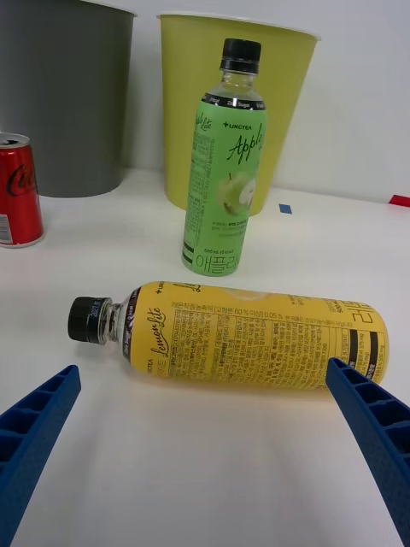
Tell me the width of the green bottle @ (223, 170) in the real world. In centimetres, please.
Approx. 6.1 cm
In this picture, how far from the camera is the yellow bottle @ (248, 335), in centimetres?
Approx. 20.4 cm
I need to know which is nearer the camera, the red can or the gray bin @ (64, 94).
The red can
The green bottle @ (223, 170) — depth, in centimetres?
Approx. 28.8 cm
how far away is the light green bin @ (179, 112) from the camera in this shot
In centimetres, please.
Approx. 41.9 cm
